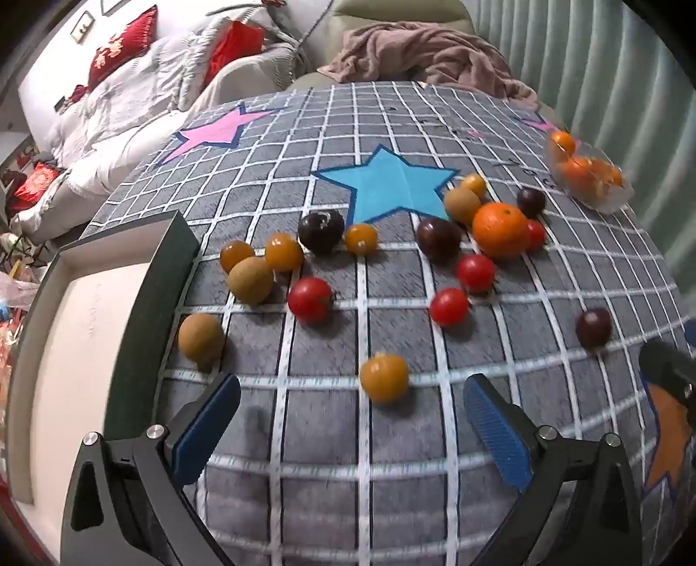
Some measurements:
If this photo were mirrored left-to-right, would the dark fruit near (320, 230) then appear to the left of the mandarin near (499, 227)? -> no
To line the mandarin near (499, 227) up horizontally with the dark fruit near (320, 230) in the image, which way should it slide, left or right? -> left
